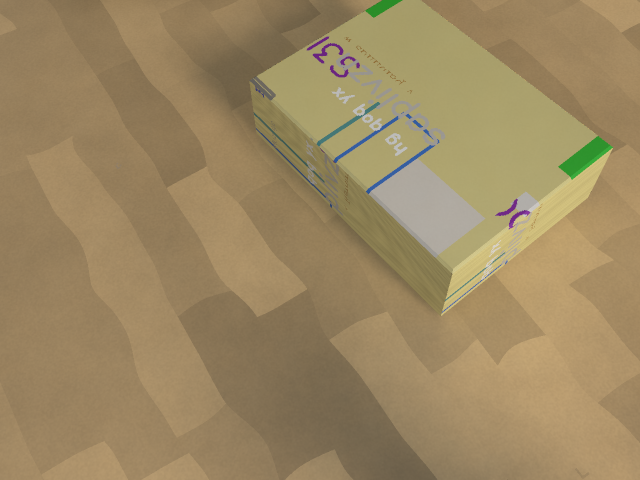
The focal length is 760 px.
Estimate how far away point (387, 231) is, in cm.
22.0
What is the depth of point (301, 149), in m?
0.24
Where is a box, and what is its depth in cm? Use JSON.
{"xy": [426, 145], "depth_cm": 22.3}
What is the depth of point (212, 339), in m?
0.22
